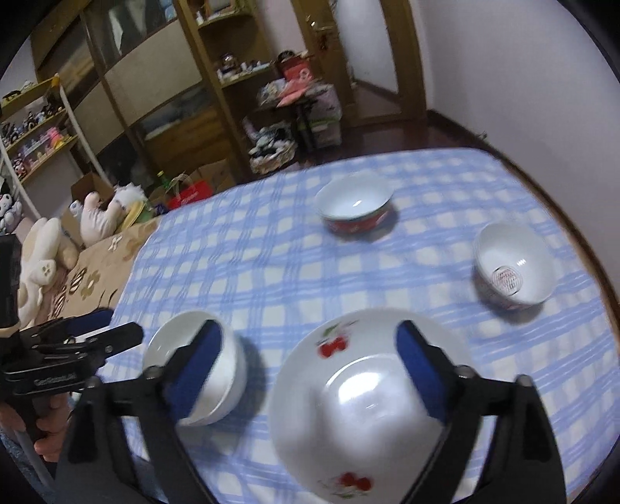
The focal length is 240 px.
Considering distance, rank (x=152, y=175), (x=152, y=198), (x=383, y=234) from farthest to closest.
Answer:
(x=152, y=175) > (x=152, y=198) > (x=383, y=234)

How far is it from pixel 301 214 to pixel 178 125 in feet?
4.706

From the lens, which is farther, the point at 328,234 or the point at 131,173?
the point at 131,173

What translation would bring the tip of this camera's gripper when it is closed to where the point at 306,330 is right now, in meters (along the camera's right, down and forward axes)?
(-0.004, 0.045, 0.130)

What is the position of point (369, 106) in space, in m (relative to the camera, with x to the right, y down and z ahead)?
(0.576, -1.440, 1.902)

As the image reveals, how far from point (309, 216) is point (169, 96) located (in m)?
1.377

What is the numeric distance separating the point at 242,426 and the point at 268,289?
17.8cm

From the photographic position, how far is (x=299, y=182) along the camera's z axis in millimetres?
474

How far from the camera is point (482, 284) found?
200 mm

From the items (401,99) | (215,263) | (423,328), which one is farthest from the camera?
(401,99)

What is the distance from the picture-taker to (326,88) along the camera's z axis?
1244 millimetres

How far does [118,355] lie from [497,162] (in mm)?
886

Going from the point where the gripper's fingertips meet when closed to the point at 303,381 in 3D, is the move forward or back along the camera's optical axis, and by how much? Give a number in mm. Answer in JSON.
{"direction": "forward", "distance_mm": 76}

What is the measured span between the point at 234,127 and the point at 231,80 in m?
0.301

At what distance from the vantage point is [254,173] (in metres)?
1.397

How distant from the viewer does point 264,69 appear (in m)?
1.088

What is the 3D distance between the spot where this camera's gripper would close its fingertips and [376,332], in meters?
0.109

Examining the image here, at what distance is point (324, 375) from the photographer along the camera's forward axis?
8.27 inches

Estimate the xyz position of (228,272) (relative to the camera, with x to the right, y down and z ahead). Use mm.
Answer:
(-126, 24, 358)

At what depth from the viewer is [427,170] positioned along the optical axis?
0.394 metres

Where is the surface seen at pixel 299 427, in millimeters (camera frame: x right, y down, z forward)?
(-9, 156, 178)

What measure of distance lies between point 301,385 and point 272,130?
147.1 cm

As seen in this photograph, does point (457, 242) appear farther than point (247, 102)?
No

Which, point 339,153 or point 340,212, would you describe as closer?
point 340,212

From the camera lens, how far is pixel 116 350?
122 millimetres

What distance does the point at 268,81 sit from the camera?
3.957ft

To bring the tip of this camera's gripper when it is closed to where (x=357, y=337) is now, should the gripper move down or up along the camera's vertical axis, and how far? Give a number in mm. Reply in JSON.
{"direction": "down", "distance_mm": 40}
